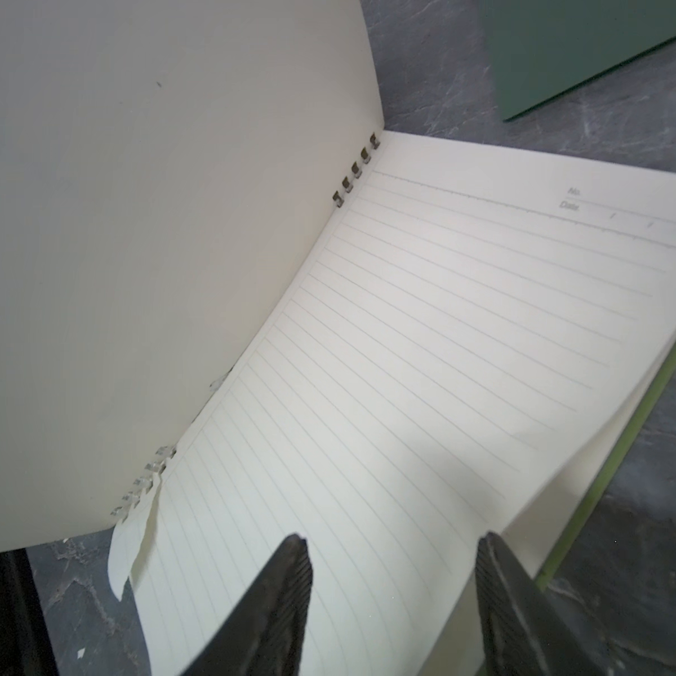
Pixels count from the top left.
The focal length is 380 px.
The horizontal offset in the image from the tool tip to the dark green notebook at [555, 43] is eight centimetres to the right.
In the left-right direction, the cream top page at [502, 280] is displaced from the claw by four centimetres to the right.
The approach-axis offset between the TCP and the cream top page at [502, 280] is eight centimetres.
